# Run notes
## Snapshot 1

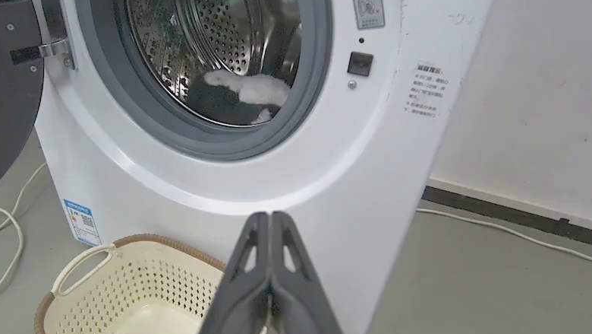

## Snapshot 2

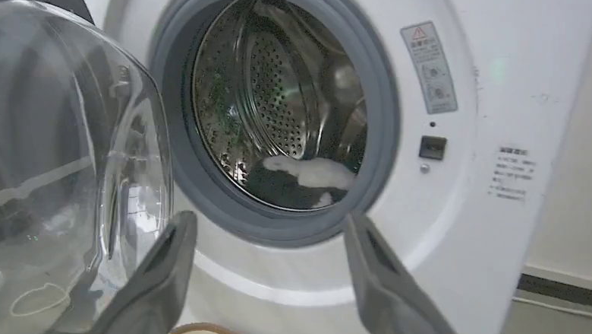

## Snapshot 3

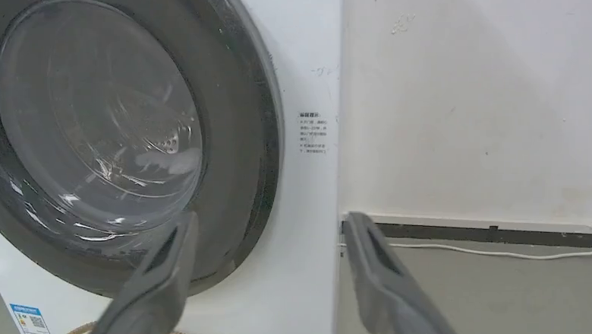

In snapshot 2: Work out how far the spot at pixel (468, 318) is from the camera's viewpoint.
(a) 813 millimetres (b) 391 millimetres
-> (b)
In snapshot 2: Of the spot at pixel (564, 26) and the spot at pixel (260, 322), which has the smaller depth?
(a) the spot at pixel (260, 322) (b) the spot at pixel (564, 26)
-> (b)
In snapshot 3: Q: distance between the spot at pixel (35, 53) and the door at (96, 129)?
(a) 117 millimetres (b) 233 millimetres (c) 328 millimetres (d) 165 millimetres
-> (a)
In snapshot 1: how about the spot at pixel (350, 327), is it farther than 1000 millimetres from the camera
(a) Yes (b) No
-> (b)
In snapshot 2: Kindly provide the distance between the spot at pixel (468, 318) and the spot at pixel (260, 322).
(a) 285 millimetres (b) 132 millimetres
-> (a)
